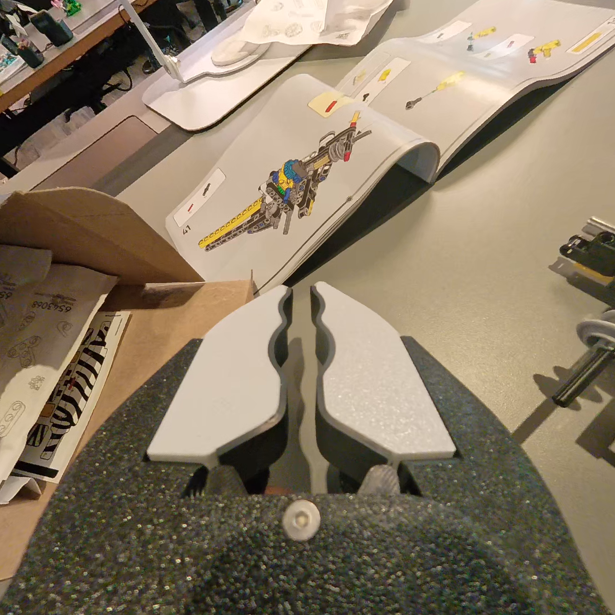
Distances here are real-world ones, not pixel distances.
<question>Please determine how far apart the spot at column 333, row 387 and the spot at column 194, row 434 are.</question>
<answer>3 centimetres</answer>
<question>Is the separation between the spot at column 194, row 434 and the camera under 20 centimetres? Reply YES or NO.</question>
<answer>YES</answer>
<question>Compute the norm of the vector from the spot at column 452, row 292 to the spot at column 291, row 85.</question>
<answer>19 centimetres</answer>
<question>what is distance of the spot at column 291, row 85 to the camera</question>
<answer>22 centimetres</answer>
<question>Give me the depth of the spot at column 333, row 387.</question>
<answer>8 centimetres</answer>
